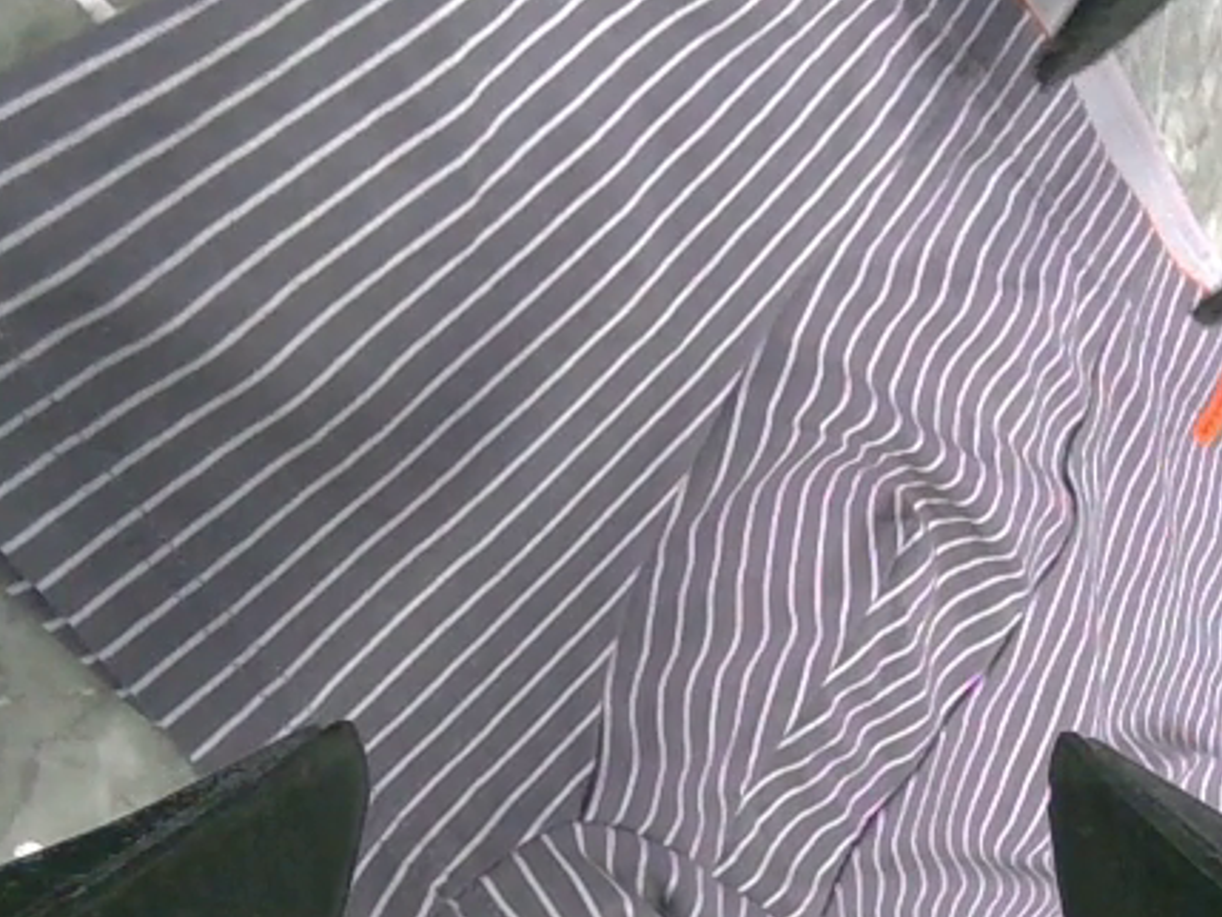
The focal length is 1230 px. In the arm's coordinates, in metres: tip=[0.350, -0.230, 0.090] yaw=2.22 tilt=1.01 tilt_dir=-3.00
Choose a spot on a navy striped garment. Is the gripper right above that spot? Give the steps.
Navy striped garment: at (531, 357)
Going straight down, the gripper lands at: (439, 692)
Error right in the image: about 0.015 m
Error up in the image: about 0.058 m
Image right, in the arm's axes = (cos(yaw), sin(yaw)) = (cos(2.22), sin(2.22)) = (-0.605, 0.797)
Image up, in the arm's axes = (-sin(yaw), cos(yaw)) = (-0.797, -0.605)
Move = error right * image right + error up * image up = 0.015 * (-0.605, 0.797) + 0.058 * (-0.797, -0.605) = (-0.055, -0.023) m
Target = tip + move = (0.350, -0.230) + (-0.055, -0.023) = (0.295, -0.253) m
Length of the move = sqrt((-0.055)^2 + (-0.023)^2) = 0.060 m
Lined up (within 0.02 m)? 0.060 >= 0.02, so no
